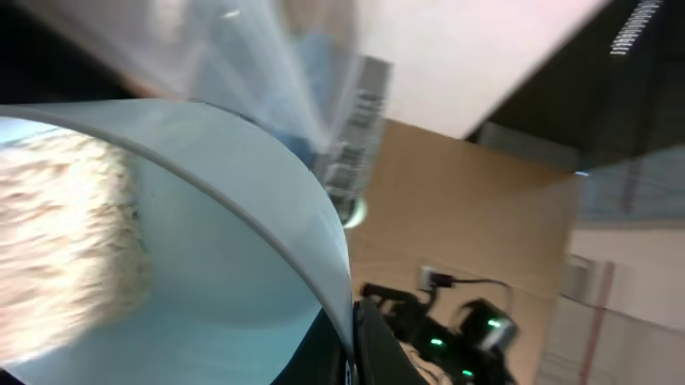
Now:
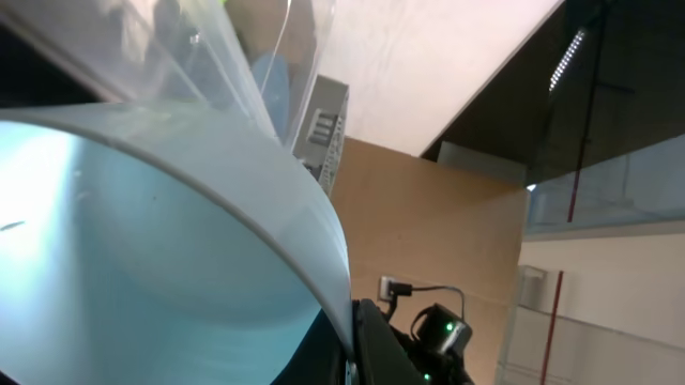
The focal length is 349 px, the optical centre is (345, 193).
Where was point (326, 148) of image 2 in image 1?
[366, 130]
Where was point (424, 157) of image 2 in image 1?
[467, 140]
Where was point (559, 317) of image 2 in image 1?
[606, 310]
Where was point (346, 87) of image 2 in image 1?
[390, 65]
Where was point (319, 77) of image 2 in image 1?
[361, 57]
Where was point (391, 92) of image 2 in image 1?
[435, 71]
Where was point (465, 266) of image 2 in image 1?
[507, 256]
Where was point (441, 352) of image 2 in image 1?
[484, 348]
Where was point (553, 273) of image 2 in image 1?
[600, 263]
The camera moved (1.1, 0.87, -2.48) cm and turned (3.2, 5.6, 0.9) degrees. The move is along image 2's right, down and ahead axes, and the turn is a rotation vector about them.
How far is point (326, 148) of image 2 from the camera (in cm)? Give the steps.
Same point in image 1: (366, 130)
Lens distortion: small
With the camera's turn undone = (366, 130) rotated by (-3.2, -5.6, -0.9) degrees = (331, 150)
Parallax in x = 331 − 326 = 5 px, too small to triangulate
Depth by eye ≈ 60.5 cm
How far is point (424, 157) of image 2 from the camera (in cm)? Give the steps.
Same point in image 1: (467, 140)
Lens distortion: small
With the camera's turn undone = (467, 140) rotated by (-3.2, -5.6, -0.9) degrees = (429, 159)
Parallax in x = 429 − 424 = 5 px, too small to triangulate
Depth by eye ≈ 122.5 cm
